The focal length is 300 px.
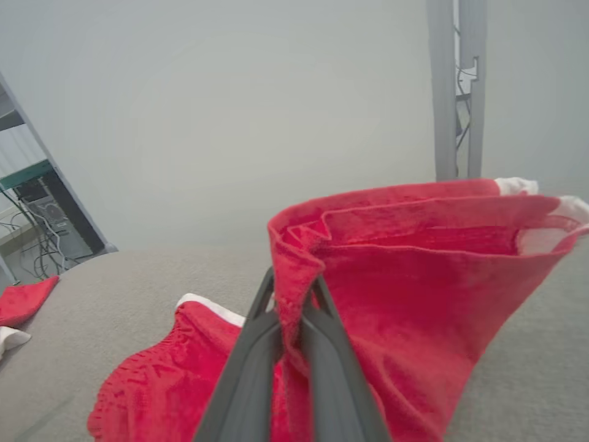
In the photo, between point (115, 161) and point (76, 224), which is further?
point (76, 224)

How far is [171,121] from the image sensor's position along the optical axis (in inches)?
26.29

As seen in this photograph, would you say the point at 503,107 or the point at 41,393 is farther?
the point at 503,107

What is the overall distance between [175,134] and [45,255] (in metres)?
1.463

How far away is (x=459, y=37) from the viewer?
0.452m

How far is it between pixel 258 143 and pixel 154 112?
245 mm

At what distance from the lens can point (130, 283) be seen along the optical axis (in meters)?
0.399

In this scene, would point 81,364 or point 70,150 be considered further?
point 70,150

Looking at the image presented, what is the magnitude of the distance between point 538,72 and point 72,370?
66.8cm

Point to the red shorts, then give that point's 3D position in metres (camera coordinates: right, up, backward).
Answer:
[418,307], at (0.055, -0.038, -0.132)

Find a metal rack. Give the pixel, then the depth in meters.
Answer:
[459, 139], 0.516 meters

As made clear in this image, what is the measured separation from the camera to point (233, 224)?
2.486 feet

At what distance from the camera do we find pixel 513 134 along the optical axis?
0.481m

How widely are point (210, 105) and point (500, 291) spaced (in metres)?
0.617

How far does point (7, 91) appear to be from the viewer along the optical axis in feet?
2.512

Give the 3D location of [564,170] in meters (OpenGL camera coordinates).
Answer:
(0.422, 0.079, -0.478)

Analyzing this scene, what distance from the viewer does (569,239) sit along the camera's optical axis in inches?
4.67

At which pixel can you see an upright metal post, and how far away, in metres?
(448, 93), 0.488 metres

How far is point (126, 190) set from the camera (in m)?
0.822

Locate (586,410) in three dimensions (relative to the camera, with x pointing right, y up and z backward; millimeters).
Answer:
(147, -95, -140)
